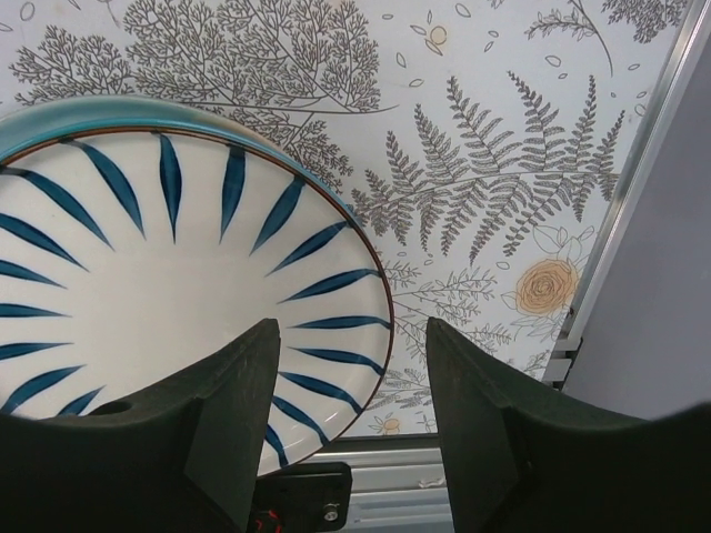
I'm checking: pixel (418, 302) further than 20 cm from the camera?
Yep.
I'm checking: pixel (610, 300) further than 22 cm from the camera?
Yep.
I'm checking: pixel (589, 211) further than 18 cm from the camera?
Yep.
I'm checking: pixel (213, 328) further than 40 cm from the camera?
Nope.
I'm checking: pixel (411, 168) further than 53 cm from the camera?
Nope.
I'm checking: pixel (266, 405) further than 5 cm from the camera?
Yep.
